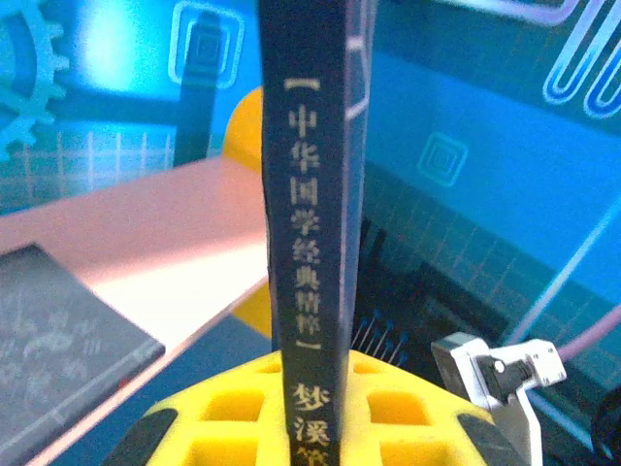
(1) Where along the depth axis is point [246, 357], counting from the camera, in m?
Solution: About 0.585m
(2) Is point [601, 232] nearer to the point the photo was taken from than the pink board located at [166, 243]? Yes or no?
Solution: No
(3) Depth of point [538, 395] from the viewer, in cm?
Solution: About 58.4cm
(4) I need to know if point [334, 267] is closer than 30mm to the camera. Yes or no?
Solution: No
